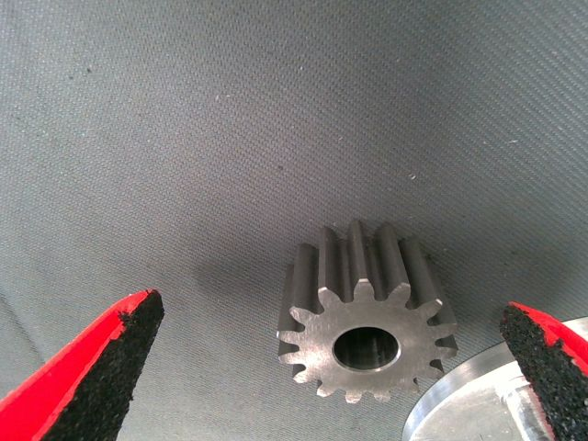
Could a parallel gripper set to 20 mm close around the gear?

nope

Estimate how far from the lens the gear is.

91 mm

